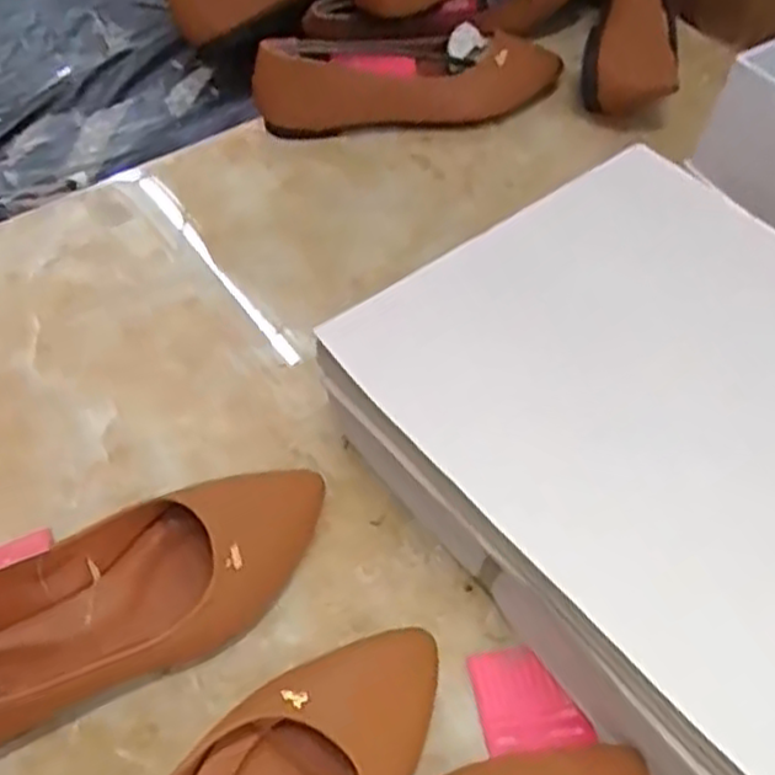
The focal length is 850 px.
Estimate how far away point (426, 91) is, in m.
0.651
